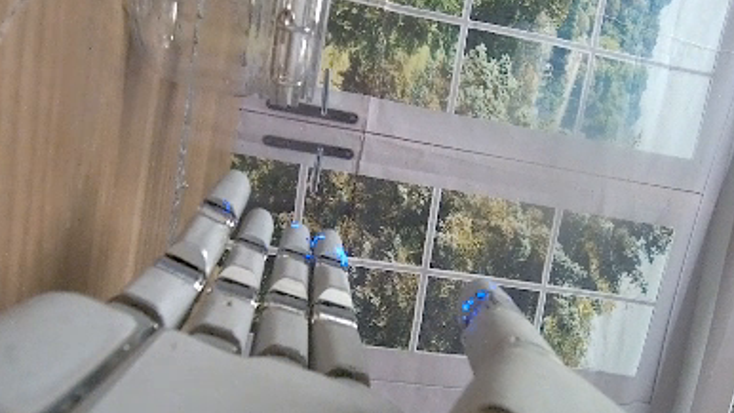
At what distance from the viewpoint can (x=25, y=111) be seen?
0.420 ft

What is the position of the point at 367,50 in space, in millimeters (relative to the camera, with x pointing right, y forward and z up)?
(0, 612, 194)

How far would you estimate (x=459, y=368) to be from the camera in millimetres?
652

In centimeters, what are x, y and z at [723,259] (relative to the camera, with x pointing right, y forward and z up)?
(57.0, 71.2, -8.3)

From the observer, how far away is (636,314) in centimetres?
70.1

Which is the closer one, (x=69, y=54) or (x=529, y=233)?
(x=69, y=54)

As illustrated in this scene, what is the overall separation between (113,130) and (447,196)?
0.504 m

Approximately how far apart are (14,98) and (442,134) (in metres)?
0.556

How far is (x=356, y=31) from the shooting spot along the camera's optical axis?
0.609 metres

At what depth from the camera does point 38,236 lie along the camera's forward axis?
14.1cm

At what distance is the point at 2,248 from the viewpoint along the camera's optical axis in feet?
0.403

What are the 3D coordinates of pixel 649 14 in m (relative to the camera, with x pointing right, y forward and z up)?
(0.408, 0.678, 0.253)

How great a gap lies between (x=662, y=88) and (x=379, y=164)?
0.443 metres

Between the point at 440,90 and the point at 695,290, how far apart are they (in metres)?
0.518

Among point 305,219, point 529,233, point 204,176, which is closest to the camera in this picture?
point 204,176

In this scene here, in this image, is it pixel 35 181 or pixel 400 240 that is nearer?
pixel 35 181

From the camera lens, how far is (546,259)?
672 millimetres

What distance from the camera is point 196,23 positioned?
20.1cm

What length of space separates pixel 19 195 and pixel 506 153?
2.012ft

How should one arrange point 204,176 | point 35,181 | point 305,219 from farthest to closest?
point 305,219
point 204,176
point 35,181

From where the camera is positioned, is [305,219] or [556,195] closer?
[305,219]

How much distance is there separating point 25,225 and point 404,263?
52.8cm

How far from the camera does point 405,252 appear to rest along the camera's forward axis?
2.064 ft
